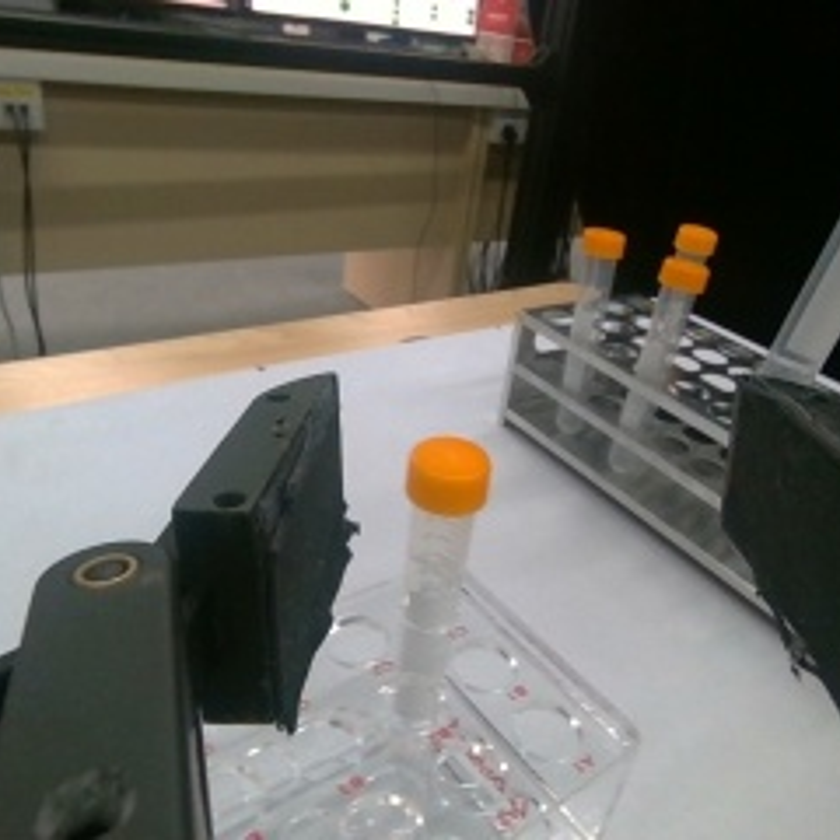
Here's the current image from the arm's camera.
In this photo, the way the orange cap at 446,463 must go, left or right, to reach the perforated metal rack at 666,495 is right.
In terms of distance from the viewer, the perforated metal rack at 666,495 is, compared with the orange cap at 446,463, farther.
